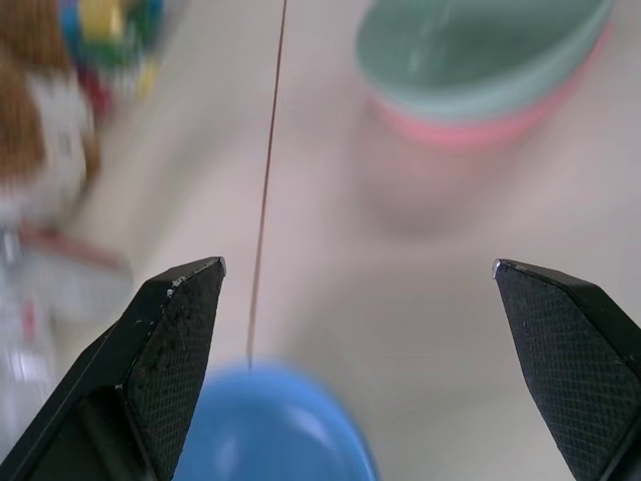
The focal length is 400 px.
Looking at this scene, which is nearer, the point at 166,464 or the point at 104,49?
the point at 166,464

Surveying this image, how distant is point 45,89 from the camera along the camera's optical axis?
297 mm

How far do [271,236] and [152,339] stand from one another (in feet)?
0.664

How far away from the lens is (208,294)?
89mm

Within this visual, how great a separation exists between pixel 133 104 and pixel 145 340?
14.44 inches

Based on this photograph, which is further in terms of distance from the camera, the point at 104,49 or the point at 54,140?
the point at 104,49

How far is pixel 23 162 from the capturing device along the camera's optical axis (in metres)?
0.265

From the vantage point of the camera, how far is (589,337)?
6.6 cm

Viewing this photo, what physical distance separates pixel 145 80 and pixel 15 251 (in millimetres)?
211

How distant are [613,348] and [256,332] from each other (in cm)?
20.4

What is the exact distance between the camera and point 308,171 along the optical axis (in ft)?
0.891

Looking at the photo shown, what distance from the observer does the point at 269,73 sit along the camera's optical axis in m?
0.319

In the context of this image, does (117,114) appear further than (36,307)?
Yes

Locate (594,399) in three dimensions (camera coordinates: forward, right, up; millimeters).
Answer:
(65, 46, -26)

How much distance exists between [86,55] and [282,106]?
0.201 metres

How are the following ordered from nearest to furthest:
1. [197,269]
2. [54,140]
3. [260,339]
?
1. [197,269]
2. [260,339]
3. [54,140]

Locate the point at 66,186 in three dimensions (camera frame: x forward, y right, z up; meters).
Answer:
(0.307, -0.198, 0.045)

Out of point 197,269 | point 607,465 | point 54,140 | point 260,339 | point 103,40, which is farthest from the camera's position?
point 103,40

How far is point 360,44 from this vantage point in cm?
22.6

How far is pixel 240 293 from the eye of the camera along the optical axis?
0.845ft

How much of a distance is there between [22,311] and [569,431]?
28.4cm

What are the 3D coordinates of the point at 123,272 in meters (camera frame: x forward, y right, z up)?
(0.288, -0.143, -0.021)

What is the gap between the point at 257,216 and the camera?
274mm
